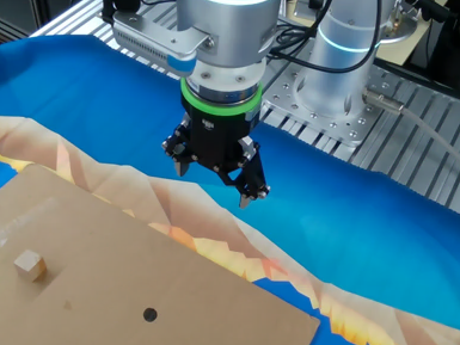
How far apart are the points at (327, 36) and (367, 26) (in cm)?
7.9
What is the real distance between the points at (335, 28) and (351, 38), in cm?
3.7
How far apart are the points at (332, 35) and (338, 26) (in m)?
0.024
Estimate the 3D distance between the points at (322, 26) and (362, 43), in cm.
9.0
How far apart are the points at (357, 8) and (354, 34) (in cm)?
5.0
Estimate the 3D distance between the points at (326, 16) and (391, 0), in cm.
11.9
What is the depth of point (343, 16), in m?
0.971
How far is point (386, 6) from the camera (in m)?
0.955
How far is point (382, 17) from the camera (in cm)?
97.2
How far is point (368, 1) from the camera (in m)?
0.937
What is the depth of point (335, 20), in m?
0.989
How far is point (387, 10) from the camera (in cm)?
96.6
